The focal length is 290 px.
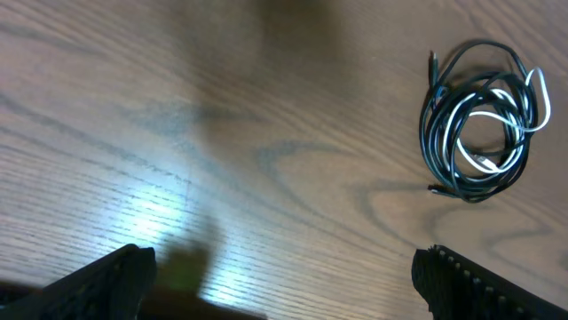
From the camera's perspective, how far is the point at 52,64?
0.227 metres

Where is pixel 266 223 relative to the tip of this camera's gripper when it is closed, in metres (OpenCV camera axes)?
(-0.019, 0.028, 0.190)

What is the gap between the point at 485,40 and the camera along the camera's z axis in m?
0.324

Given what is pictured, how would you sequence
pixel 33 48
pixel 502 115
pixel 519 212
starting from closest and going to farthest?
1. pixel 33 48
2. pixel 502 115
3. pixel 519 212

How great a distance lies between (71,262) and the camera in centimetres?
24.6

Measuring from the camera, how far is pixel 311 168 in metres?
0.291

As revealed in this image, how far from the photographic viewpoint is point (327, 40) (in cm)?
28.1

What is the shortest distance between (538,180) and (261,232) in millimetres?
362

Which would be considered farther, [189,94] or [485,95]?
[485,95]

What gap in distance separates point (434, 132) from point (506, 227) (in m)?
0.174

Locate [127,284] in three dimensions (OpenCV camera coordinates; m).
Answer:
(-0.044, 0.034, 0.079)

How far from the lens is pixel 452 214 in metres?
0.339

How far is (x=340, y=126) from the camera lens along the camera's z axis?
11.55 inches

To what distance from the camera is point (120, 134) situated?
9.63 inches

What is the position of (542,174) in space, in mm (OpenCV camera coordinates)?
(331, 18, 368)

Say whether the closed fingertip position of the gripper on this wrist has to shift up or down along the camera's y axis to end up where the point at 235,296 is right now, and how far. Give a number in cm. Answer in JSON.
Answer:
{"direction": "down", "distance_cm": 10.1}

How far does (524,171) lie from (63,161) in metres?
0.502

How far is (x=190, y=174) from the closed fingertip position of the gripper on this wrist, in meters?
0.190

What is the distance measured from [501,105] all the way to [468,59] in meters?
0.067

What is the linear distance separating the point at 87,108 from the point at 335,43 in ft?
0.756

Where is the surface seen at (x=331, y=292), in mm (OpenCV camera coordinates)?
(49, 143, 311)

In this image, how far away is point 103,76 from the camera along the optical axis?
0.777 ft

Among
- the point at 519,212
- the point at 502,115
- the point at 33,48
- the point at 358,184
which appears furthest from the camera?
the point at 519,212

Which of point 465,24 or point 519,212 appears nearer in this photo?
point 465,24

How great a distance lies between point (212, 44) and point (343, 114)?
141mm

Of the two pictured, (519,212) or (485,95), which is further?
(519,212)

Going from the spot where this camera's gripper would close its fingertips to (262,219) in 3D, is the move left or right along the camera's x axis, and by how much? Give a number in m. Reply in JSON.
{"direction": "left", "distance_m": 0.023}
